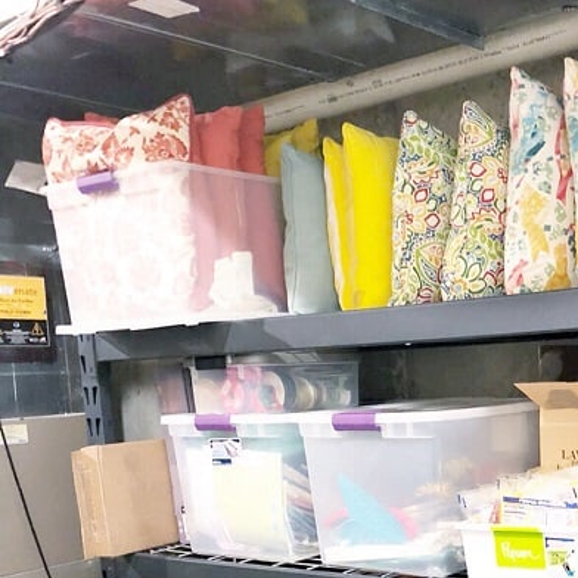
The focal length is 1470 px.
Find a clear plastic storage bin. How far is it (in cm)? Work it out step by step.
Position in the image: (409, 476)
Opposite edges: (317, 521), (535, 415)
Size in the image = √((535 − 317)² + (521 − 415)²) = 242 px
Real size ≈ 45.6 cm
Depth = focal length × real size ÷ size in the image = 1470 × 45.6 ÷ 242 = 277.0 cm
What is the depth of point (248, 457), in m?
2.950
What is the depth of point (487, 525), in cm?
259.9
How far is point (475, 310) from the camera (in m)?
2.550
